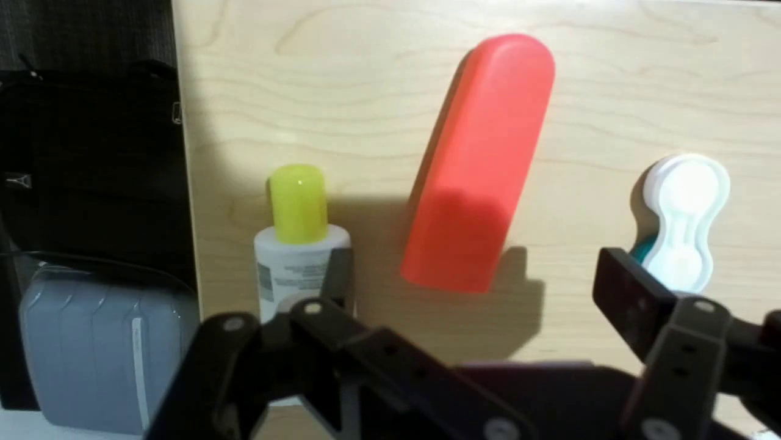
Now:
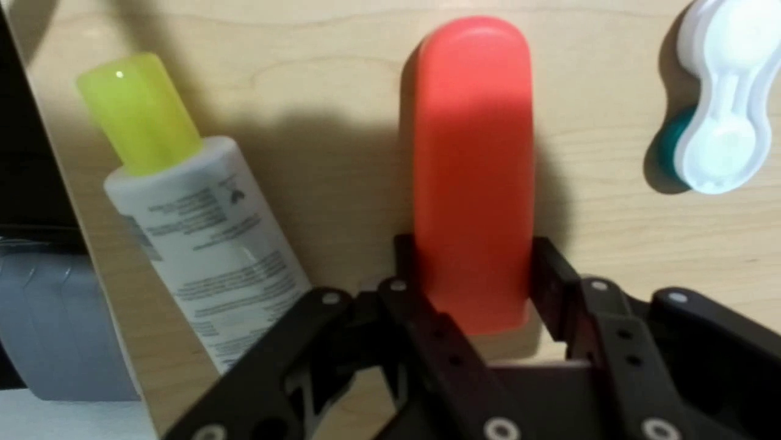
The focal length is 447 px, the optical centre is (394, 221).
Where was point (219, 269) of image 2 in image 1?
hidden
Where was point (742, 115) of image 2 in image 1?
[691, 246]
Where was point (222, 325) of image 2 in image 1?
hidden
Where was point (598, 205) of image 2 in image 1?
[587, 296]
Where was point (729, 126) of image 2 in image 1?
[681, 253]
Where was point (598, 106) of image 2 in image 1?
[589, 226]
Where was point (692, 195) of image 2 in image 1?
hidden
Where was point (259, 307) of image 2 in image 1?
hidden
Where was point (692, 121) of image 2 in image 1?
[654, 246]
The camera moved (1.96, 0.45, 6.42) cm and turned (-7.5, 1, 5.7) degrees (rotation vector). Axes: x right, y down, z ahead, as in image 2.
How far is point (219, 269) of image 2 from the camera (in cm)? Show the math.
In image 1: hidden, so can't triangulate
Estimated depth ≈ 14.2 cm
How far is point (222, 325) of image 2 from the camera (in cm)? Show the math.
In image 1: hidden, so can't triangulate
Estimated depth ≈ 15.7 cm
